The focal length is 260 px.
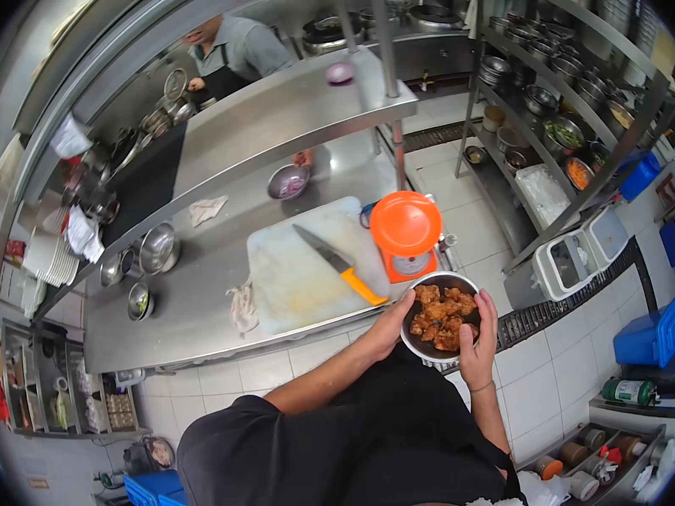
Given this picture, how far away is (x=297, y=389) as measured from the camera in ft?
1.349

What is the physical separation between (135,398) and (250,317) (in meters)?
2.126

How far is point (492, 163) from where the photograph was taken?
1422 millimetres

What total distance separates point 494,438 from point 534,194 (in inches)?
44.68

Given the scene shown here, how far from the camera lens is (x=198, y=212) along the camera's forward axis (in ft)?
3.129

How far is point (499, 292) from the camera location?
1385 mm

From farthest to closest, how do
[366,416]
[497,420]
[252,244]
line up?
[252,244] → [497,420] → [366,416]

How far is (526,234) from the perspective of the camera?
1.284 m

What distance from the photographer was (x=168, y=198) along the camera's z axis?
0.448m

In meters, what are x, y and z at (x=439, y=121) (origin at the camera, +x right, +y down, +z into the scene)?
(0.896, -1.166, 1.955)

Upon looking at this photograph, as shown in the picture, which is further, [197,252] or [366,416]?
[197,252]

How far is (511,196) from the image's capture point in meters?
1.331

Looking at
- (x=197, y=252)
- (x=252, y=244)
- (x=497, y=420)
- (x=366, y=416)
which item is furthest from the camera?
(x=197, y=252)

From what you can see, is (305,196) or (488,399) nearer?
(488,399)

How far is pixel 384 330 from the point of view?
434 millimetres

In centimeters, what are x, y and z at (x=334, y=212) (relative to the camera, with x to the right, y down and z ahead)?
(-0.9, -12.5, 79.5)

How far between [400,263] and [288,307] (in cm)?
33.5

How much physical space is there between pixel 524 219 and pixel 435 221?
1.172m

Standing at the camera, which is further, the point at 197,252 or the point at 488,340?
the point at 197,252

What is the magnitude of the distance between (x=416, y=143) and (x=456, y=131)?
15.38 inches

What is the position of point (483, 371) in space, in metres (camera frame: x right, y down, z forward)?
(0.257, 0.207, 0.368)

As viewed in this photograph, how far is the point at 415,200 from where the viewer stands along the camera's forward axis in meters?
0.556

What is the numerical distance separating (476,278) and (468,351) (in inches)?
50.78
